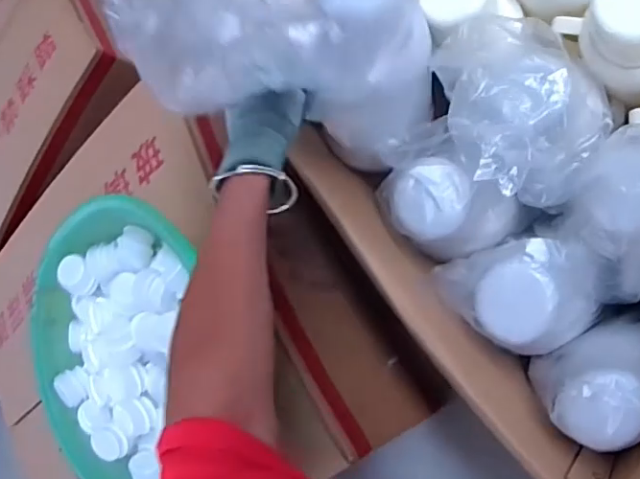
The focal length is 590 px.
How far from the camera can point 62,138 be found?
85.4 centimetres

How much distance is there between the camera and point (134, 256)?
63.7 cm

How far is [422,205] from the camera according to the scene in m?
0.545

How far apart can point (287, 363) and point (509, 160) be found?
0.303 m

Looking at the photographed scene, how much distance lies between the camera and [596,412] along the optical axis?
16.95 inches

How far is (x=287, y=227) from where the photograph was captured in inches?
29.66

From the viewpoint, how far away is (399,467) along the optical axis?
795 mm

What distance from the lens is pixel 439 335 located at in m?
0.549

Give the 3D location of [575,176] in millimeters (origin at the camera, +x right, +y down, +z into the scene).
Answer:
(231, -55, 497)

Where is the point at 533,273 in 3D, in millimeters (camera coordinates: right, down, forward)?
(183, 32, 487)

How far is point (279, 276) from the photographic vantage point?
0.668 metres

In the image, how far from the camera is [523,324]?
0.499m

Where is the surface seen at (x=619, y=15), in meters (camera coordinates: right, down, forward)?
(0.265, -0.202, 0.453)
